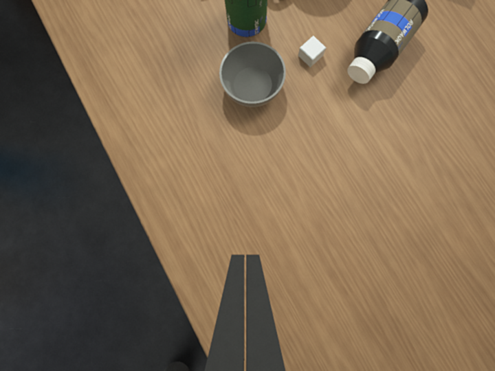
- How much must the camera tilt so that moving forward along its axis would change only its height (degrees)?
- 9 degrees.
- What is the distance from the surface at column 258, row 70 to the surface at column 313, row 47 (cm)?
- 7.4 centimeters.
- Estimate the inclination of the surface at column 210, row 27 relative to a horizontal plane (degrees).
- 0 degrees.
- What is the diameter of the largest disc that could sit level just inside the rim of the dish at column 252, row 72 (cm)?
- 7.5 centimeters.
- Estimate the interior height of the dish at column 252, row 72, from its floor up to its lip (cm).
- 3.2 centimeters.
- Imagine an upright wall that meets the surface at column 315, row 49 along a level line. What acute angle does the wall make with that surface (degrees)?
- 90 degrees.
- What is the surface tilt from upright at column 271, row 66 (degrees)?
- 32 degrees.
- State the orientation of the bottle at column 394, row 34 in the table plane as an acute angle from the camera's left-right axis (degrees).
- 53 degrees.
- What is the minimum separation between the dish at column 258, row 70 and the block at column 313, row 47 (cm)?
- 3.3 centimeters.
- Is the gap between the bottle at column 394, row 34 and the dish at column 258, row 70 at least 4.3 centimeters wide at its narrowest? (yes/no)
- Yes.
